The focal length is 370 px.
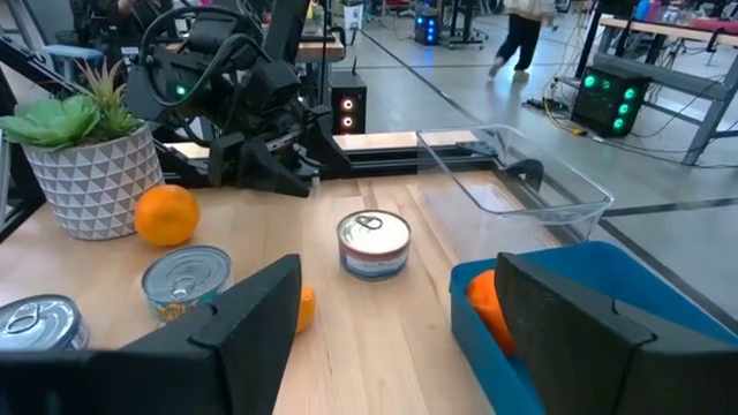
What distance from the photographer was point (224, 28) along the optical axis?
1.365ft

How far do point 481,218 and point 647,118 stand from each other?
142.85 inches

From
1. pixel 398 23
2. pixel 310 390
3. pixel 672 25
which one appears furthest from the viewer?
pixel 398 23

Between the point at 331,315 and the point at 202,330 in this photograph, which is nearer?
the point at 202,330

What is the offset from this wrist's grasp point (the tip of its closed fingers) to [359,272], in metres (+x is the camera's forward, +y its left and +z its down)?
(0.318, 0.019, 0.059)

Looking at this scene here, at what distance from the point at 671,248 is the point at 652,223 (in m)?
0.218

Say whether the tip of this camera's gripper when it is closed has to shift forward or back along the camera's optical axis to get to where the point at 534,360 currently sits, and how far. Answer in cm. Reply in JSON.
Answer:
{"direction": "back", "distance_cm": 2.2}

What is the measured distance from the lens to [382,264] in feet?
1.370

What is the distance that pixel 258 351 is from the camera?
0.244 ft

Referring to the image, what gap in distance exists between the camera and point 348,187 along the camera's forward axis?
610 millimetres

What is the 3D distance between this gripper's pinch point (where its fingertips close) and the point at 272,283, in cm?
4.0

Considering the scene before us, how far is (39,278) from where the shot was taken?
1.379 ft

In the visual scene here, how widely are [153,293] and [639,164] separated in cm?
309.9

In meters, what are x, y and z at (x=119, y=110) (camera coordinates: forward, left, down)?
(0.465, 0.309, -0.117)

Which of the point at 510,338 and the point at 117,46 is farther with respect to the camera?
the point at 117,46

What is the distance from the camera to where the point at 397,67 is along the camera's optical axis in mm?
4857

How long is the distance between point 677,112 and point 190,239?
3501mm

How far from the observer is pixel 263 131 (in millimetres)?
410

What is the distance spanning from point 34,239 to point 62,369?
0.603 m

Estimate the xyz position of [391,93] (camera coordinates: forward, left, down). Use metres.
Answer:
(3.877, -0.252, -1.138)

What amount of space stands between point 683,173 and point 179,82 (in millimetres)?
3124

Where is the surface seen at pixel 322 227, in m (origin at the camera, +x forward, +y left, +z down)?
(0.515, 0.061, 0.032)

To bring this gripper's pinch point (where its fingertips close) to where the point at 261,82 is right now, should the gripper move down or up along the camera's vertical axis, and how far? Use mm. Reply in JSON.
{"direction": "up", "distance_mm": 144}

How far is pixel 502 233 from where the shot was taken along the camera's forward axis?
0.388 metres

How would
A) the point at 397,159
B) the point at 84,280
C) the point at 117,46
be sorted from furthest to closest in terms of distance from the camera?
the point at 117,46 > the point at 397,159 > the point at 84,280

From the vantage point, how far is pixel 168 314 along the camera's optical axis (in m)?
0.361

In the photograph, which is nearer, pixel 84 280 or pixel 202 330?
pixel 202 330
